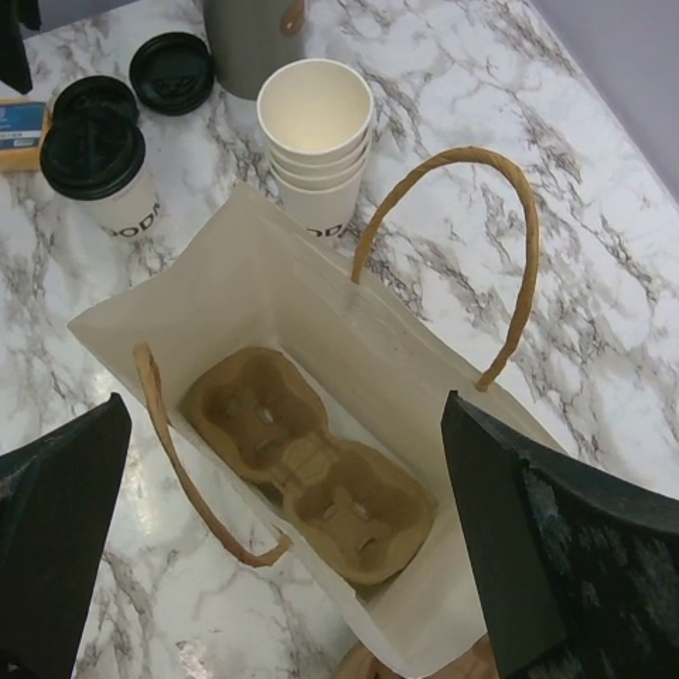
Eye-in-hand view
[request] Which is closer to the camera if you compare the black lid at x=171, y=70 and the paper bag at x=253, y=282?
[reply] the paper bag
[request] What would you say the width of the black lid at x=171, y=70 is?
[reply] 9.2 cm
